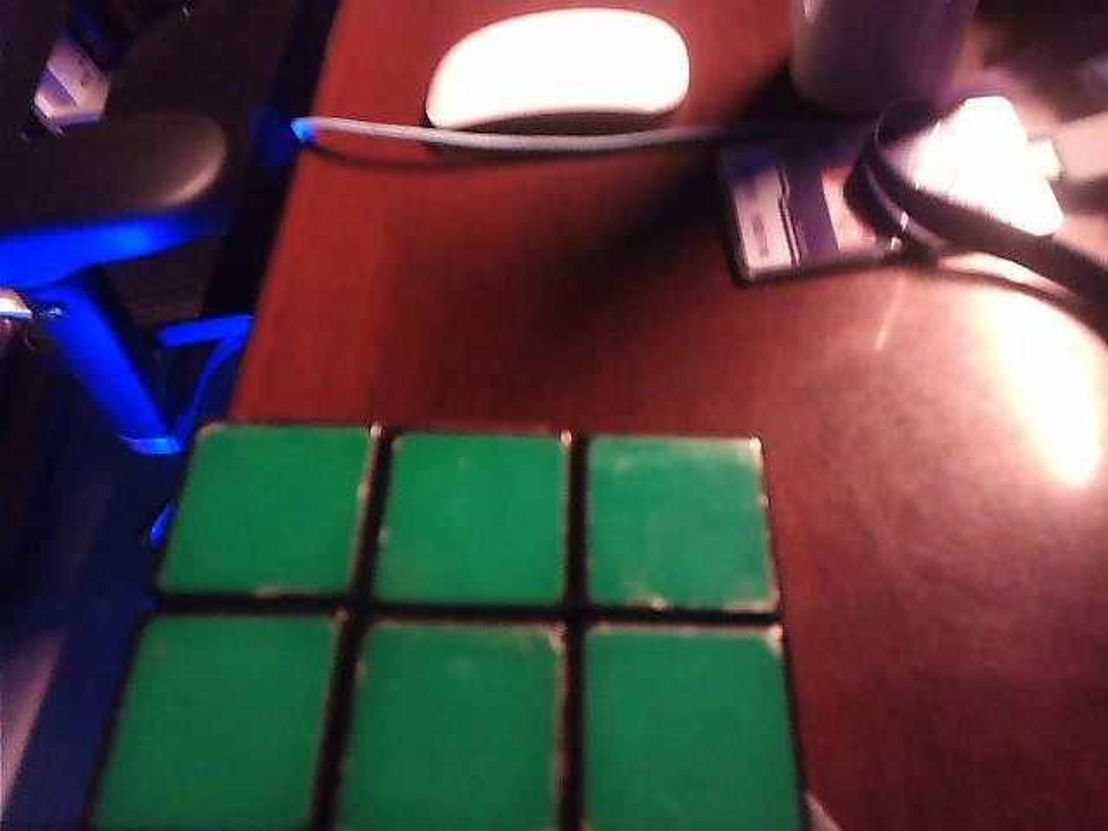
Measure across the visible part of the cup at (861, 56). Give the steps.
True span ≈ 6.0 cm
Opposite edges: (792, 56), (958, 56)
Span in pixels = 958 - 792 = 166 px
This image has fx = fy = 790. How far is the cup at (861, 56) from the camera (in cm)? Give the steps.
Distance from the camera = focal length * true span / span in pixels = 790 * 6.0 / 166 = 28.6 cm
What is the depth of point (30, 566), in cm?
116.6
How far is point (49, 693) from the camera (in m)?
1.056
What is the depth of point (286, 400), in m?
0.288
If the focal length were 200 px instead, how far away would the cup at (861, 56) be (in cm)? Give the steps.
Distance from the camera = focal length * true span / span in pixels = 200 * 6.0 / 166 = 7.2 cm
